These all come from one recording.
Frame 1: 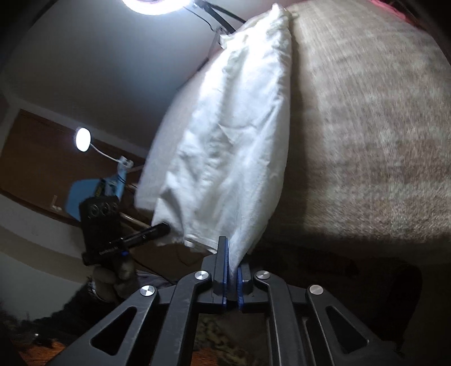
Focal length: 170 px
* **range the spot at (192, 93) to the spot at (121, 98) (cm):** 81.8
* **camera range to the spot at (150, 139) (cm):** 147.7
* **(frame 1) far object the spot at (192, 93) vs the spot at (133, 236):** spot at (192, 93)
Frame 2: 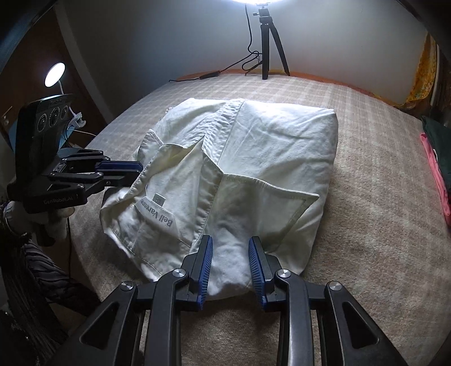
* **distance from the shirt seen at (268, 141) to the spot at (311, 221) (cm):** 7.4
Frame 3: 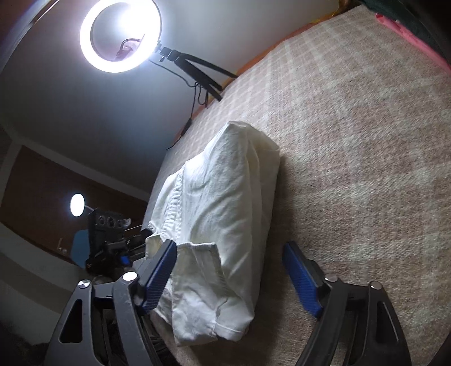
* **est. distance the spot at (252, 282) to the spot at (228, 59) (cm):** 49.2
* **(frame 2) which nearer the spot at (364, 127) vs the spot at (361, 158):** spot at (361, 158)
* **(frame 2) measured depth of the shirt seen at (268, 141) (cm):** 14.1
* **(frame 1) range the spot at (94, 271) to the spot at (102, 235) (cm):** 5.5
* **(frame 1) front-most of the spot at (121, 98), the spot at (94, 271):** spot at (94, 271)
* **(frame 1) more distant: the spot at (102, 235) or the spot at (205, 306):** spot at (102, 235)
